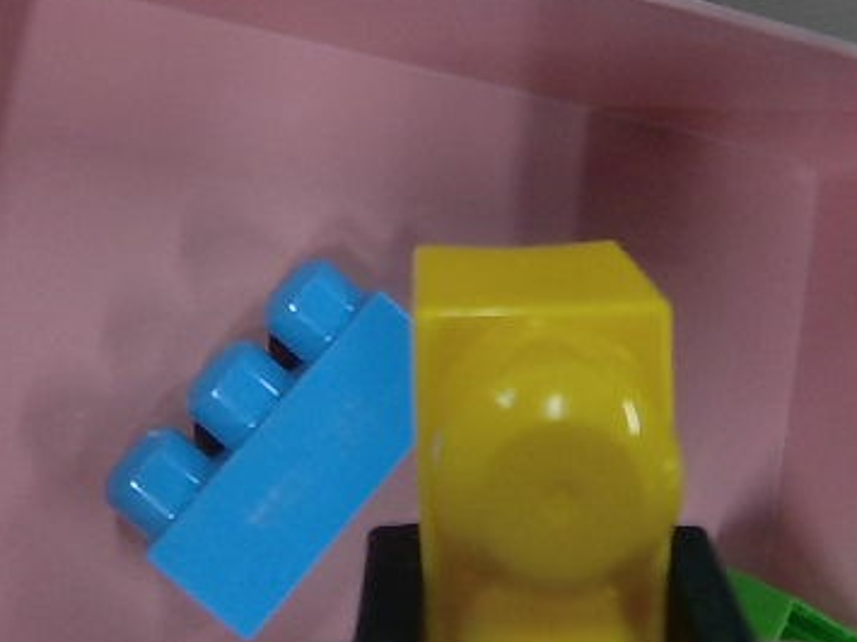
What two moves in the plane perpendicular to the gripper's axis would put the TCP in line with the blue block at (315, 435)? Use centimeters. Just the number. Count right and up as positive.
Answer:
(-5.5, -3.2)
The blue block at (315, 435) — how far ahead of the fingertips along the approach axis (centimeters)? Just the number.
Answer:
15.3
